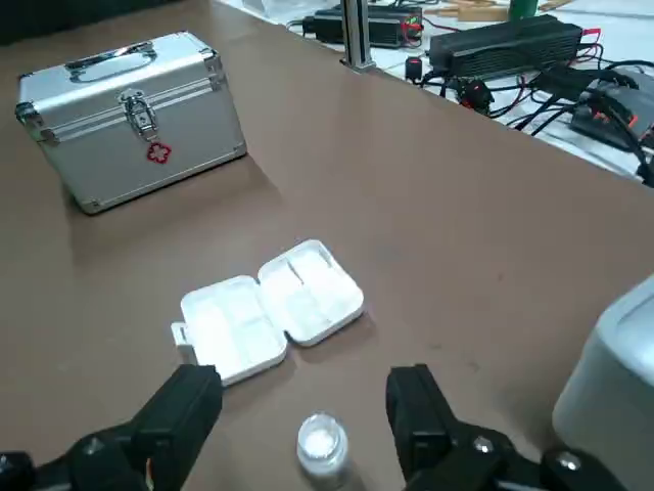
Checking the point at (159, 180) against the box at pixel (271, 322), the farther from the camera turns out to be the point at (159, 180).
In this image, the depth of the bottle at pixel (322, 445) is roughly 24.3 centimeters.
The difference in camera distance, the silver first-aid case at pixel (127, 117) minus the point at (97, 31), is -90.0 centimeters.
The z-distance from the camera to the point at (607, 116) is 48.2 centimeters.
